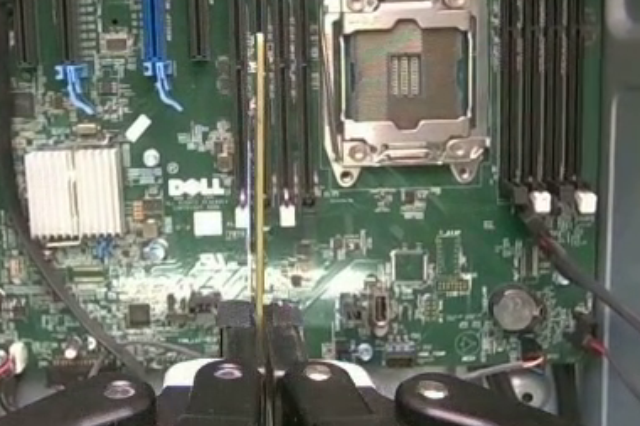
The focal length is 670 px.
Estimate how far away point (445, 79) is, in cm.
30.8
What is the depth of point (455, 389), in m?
0.103
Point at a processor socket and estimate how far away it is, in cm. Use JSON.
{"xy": [405, 46], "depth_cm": 30.7}
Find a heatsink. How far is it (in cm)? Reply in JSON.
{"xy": [71, 181], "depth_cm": 31.5}
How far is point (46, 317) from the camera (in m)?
0.331
